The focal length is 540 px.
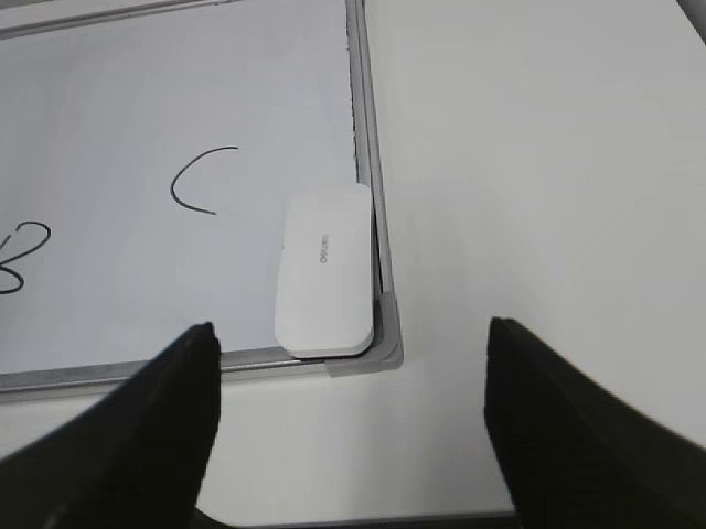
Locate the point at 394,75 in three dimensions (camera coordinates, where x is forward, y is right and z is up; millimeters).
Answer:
(482, 35, 150)

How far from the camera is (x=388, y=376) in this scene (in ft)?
1.050

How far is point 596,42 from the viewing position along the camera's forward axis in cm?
47.7

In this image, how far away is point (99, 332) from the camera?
0.359 metres

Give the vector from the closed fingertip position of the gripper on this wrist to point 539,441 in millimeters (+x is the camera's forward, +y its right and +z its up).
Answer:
(-32, 31, -7)

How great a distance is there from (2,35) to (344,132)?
42.7 cm

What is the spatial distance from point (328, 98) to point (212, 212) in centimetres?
14.6

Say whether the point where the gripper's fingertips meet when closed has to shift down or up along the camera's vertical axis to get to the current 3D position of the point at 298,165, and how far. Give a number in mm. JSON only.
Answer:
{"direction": "up", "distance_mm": 88}

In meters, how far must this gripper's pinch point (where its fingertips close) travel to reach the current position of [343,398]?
0.205

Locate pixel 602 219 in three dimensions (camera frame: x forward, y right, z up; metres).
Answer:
(0.367, 0.167, 0.017)

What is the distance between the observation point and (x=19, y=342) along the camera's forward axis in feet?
1.188

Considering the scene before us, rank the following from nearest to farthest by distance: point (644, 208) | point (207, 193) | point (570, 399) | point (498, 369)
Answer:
point (570, 399) < point (498, 369) < point (644, 208) < point (207, 193)

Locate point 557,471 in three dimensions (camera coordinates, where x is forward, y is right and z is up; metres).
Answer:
(0.082, 0.031, -0.034)

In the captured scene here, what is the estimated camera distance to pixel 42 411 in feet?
1.088

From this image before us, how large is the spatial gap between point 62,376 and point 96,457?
1.024ft

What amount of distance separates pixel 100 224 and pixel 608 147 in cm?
38.7

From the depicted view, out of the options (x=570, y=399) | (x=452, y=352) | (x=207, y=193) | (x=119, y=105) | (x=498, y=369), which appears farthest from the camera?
(x=119, y=105)

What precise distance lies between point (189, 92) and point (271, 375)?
296 millimetres

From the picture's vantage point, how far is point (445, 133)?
1.420 ft

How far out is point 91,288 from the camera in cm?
38.1

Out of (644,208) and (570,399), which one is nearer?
(570,399)

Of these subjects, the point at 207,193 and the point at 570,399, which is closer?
the point at 570,399

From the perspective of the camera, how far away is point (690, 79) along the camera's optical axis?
43.6 centimetres

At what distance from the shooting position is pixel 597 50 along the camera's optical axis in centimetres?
47.1

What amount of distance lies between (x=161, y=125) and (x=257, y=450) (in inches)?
11.87

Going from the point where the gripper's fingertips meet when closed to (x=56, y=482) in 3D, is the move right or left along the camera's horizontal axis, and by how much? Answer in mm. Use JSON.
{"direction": "left", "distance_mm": 35}
